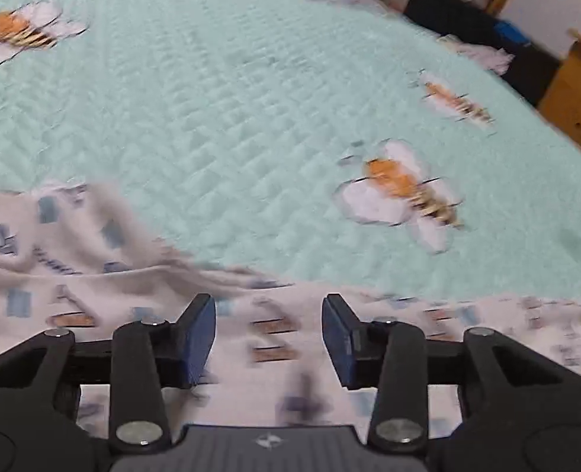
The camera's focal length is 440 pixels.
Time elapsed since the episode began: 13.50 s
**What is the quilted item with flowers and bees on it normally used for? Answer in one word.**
Bedding

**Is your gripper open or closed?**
It is open.

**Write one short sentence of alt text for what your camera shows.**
A black gripper hovers over a pale printed cloth lying on a quilted surface.

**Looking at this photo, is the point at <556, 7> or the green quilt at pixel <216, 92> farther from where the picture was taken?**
The point at <556, 7>.

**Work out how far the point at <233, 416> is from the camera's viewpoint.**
Roughly 0.153 meters.

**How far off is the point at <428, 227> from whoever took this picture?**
Roughly 0.309 meters.

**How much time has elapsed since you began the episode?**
13.50 seconds have elapsed since the episode began.

